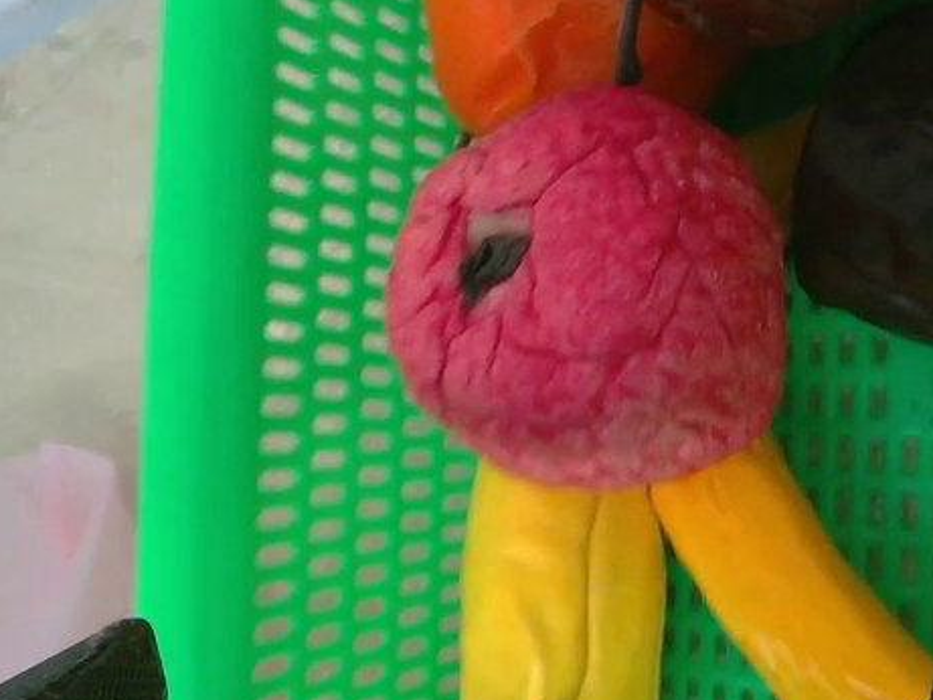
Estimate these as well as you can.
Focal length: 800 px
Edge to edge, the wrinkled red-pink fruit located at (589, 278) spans 6.0 cm.
